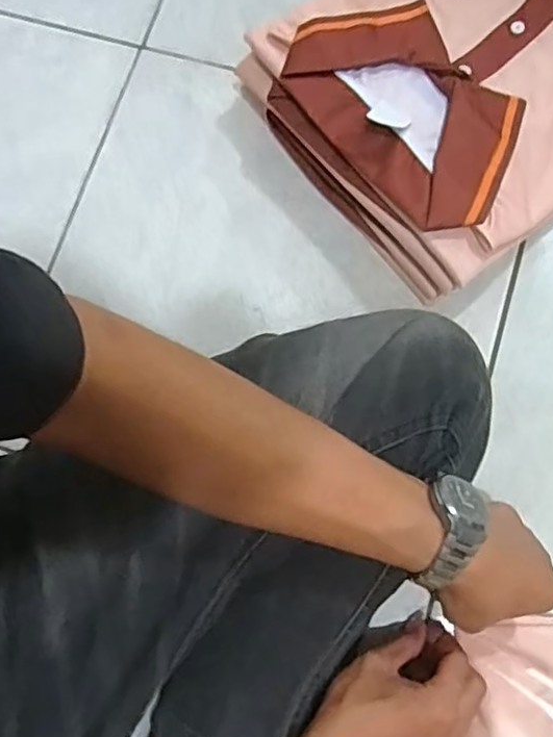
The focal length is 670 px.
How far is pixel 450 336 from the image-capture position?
42.8cm

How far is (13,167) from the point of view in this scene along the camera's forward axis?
0.654 meters

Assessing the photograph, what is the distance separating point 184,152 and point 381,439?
350 millimetres

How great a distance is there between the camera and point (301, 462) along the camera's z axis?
0.356 meters

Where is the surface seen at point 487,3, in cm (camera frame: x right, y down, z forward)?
(18.2, -31.1, 55.3)

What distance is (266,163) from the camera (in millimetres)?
608

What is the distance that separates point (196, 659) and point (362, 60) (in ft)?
1.536

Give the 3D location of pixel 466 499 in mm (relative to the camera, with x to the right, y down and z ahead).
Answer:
(117, 79, 394)

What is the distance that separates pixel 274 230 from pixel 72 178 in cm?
19.3

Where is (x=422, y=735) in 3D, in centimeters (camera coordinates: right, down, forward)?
(9.4, 23.3, 41.3)

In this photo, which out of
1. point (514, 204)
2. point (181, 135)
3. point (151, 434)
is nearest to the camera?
point (151, 434)

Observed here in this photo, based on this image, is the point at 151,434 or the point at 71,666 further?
the point at 71,666

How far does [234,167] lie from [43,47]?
8.76 inches

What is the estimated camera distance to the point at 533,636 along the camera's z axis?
0.487 meters

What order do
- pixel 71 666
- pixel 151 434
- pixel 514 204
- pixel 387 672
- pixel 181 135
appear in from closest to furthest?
pixel 151 434 → pixel 71 666 → pixel 387 672 → pixel 514 204 → pixel 181 135

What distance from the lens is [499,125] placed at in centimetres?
53.0

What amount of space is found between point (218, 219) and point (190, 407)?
31.4 cm

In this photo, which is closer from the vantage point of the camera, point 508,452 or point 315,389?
point 315,389

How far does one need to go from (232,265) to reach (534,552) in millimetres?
346

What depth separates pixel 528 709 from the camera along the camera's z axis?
0.462 m

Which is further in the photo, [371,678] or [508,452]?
[508,452]

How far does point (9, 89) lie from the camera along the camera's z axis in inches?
25.46

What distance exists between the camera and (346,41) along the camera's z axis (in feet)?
1.782
